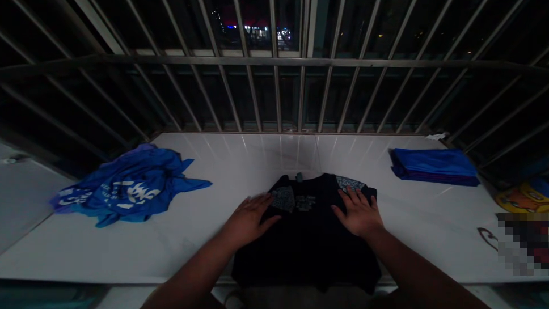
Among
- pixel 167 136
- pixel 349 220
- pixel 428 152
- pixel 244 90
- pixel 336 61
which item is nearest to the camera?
pixel 349 220

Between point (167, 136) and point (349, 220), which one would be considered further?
point (167, 136)

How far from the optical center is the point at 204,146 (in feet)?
3.585

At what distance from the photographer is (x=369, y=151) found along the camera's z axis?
0.968m

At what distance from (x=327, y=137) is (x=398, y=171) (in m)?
0.410

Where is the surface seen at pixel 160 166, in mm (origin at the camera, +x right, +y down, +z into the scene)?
(-404, 53, 691)

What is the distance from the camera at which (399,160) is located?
641 millimetres

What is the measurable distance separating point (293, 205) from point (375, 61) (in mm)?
696

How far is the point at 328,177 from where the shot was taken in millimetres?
624

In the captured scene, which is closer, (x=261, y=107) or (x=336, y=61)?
(x=336, y=61)

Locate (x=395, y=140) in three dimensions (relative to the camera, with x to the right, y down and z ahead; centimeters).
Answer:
(66.2, -10.2, 88.4)

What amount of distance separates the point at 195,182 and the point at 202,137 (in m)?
0.448

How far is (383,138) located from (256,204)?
796mm

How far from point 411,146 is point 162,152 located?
1176 mm

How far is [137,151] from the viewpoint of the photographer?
0.806m

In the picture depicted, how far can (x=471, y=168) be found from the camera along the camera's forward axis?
1.868 ft

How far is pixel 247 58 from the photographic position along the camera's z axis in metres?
0.572

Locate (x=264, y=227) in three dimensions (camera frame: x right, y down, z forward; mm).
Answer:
(-21, 241, 475)

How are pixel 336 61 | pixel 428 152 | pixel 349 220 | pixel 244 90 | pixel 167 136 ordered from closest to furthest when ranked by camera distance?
1. pixel 349 220
2. pixel 336 61
3. pixel 428 152
4. pixel 244 90
5. pixel 167 136

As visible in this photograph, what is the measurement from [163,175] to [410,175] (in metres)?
0.864

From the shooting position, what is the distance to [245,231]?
43.8 centimetres

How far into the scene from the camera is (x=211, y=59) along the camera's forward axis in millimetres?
602

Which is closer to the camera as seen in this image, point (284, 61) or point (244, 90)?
point (284, 61)
